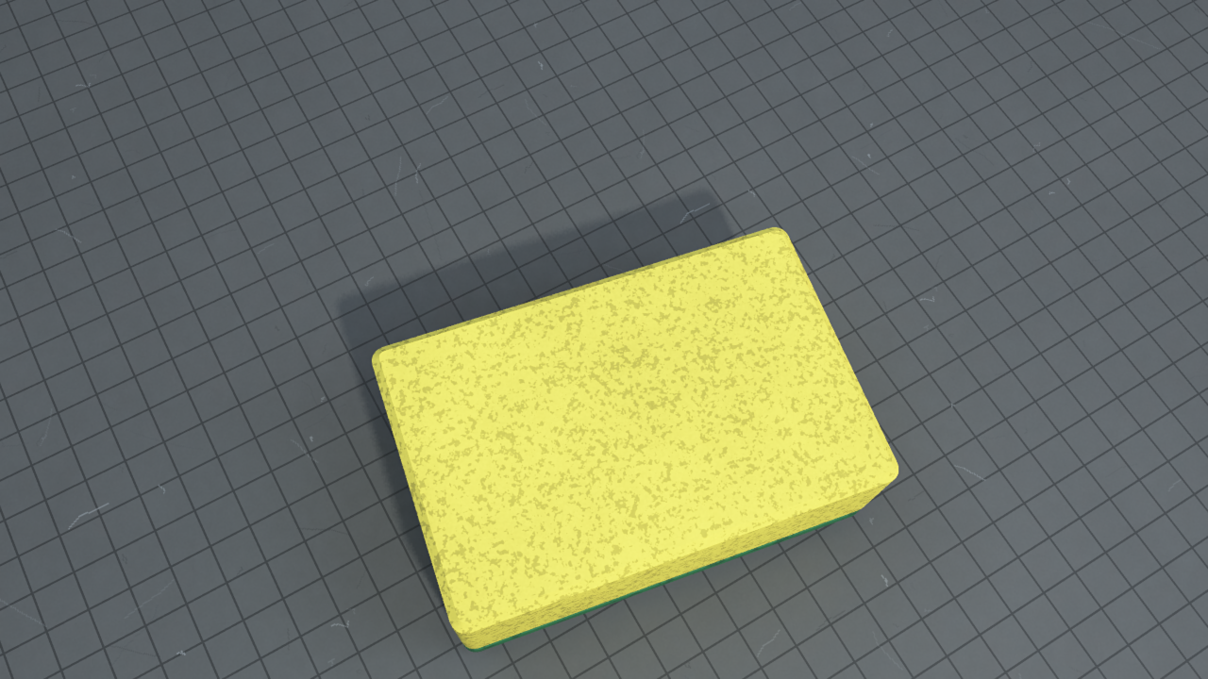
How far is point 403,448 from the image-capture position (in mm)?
240

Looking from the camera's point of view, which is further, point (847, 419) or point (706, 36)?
point (706, 36)

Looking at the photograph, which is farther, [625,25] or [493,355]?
[625,25]

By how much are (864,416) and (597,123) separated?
12.7cm

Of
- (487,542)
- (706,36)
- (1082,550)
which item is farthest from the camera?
(706,36)

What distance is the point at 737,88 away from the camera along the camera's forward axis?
1.073 ft

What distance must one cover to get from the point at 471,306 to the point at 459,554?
0.085 m

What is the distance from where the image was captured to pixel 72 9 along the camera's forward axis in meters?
0.328

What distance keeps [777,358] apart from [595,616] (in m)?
0.078

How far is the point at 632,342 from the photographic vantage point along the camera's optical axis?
0.826 feet

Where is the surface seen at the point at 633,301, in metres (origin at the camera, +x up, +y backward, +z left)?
(0.009, -0.256, -0.007)

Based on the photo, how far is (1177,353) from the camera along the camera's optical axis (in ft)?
0.980

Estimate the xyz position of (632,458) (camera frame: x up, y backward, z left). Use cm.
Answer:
(-2.7, -24.1, -0.7)

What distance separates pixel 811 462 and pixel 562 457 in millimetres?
57

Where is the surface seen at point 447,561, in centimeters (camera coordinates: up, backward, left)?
(-4.8, -23.0, 3.4)

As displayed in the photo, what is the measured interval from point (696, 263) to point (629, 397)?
0.039m

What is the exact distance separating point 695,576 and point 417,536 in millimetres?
71

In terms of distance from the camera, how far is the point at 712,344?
25.3 centimetres

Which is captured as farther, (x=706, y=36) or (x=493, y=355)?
(x=706, y=36)

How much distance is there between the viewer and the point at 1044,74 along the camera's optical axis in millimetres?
334

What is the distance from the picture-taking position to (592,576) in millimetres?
230

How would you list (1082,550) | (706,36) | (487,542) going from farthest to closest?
(706,36) > (1082,550) > (487,542)

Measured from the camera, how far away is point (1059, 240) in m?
0.311
